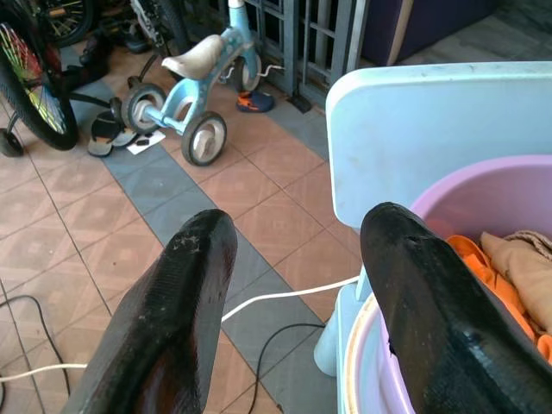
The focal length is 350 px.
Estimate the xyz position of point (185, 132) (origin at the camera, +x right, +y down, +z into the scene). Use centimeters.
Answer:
(-27.7, -21.7, 103.2)

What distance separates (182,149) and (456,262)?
1.055 meters

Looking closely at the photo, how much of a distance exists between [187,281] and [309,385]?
0.803 meters

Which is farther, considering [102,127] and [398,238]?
[102,127]

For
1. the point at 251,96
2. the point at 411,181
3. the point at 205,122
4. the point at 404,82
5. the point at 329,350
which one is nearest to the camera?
the point at 404,82

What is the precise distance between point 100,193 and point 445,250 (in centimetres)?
117.8

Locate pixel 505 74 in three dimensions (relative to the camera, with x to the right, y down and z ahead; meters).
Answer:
(0.188, -0.109, 0.287)

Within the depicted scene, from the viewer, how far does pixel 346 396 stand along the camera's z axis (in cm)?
27.1

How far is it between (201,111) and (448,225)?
955mm

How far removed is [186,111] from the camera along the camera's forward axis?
1195 millimetres

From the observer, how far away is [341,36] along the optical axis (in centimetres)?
104.5

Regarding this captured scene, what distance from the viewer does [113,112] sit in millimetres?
1188

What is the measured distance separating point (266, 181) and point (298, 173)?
10.7 cm

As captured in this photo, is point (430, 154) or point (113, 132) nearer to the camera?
point (430, 154)

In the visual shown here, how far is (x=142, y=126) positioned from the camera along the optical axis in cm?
119.0

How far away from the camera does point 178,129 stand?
1120 mm

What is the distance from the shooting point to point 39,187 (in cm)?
110.8

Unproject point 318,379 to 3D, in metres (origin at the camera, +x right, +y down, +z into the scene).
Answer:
(0.088, 0.386, 0.771)

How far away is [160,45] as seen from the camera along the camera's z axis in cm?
129.2

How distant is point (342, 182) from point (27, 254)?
100.1 cm

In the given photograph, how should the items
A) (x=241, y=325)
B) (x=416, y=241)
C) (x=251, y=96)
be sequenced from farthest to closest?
1. (x=251, y=96)
2. (x=241, y=325)
3. (x=416, y=241)

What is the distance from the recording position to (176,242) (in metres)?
0.075

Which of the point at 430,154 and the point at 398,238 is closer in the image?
the point at 398,238
